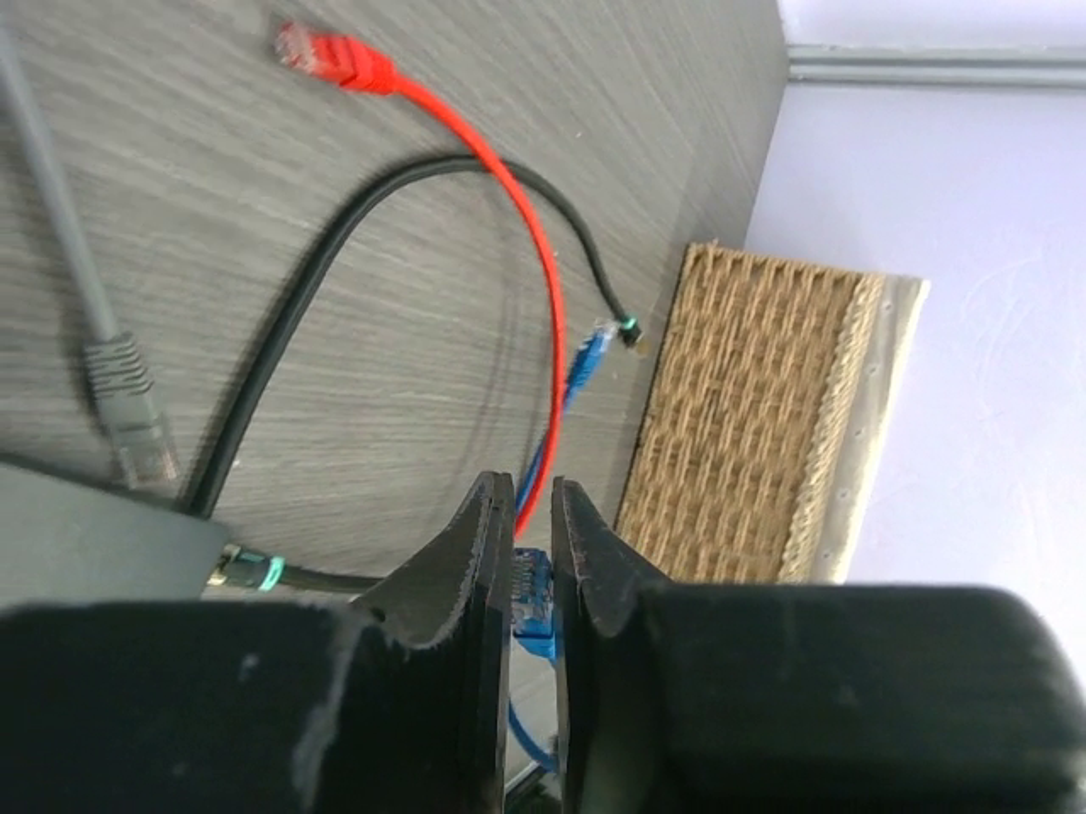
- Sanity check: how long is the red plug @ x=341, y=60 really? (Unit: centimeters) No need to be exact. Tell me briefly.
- Estimated 4 centimeters.
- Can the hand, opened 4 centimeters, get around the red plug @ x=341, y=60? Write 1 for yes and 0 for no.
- 1
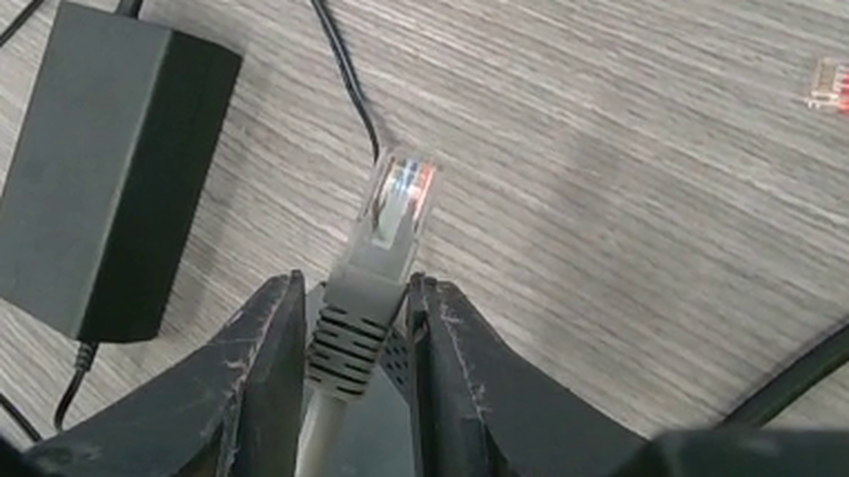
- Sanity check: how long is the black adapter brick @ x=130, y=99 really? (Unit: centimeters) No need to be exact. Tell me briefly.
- Estimated 10 centimeters.
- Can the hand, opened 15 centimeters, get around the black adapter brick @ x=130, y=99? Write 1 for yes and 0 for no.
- 1
